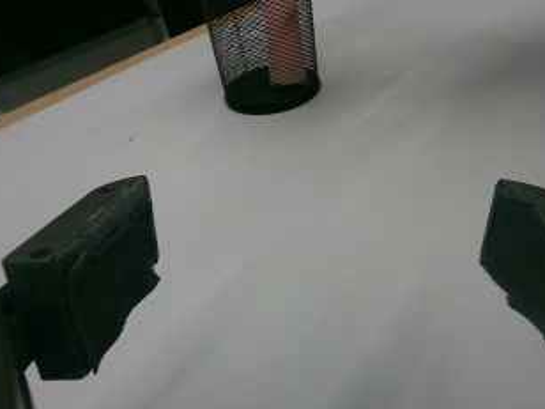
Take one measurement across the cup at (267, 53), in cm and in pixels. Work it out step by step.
Real span ≈ 7.9 cm
Edge pixels: (216, 59), (315, 49)
Span in the image = √((315 − 216)² + (59 − 49)²) = 100 px
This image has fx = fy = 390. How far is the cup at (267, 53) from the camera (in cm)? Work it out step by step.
Distance = focal length × real span ÷ span in the image = 390 × 7.9 ÷ 100 = 30.8 cm
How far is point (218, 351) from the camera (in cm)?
16.0
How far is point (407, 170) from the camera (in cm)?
23.1
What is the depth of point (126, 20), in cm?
166.8
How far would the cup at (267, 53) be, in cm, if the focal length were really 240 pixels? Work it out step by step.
Distance = focal length × real span ÷ span in the image = 240 × 7.9 ÷ 100 = 19.0 cm
